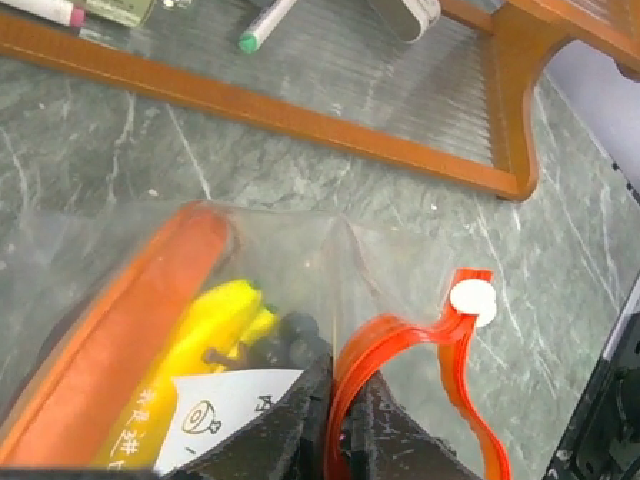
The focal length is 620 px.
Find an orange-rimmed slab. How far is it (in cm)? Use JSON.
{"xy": [123, 335], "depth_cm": 22.2}
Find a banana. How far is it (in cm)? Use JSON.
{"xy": [212, 337], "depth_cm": 24.1}
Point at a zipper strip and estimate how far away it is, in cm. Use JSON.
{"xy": [372, 339], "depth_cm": 14.1}
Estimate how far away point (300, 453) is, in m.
0.087
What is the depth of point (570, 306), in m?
0.565
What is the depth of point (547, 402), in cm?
51.4
